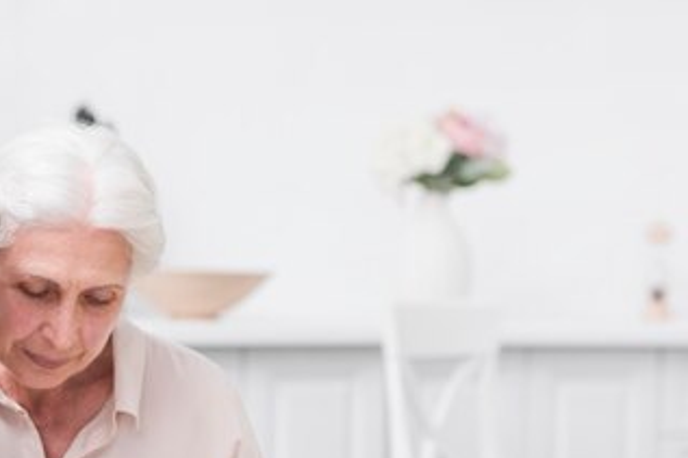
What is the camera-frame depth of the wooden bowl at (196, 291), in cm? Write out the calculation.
Edge pixels: (138, 285), (261, 285)
Real size across the view ≈ 25.4 cm
Size in the image = 261 - 138 = 123 px
Focal length ≈ 2020 px
Depth = focal length × real size / size in the image = 2020 × 25.4 / 123 = 417.1 cm
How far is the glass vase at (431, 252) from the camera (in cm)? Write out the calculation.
Edge pixels: (434, 192), (434, 302)
Real size across the view ≈ 23.9 cm
Size in the image = 302 - 192 = 110 px
Depth = focal length × real size / size in the image = 2020 × 23.9 / 110 = 438.9 cm
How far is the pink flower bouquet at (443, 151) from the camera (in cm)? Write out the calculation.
Edge pixels: (378, 169), (503, 136)
Real size across the view ≈ 27.6 cm
Size in the image = √((503 - 378)² + (169 - 136)²) = 129 px
Depth = focal length × real size / size in the image = 2020 × 27.6 / 129 = 432.2 cm
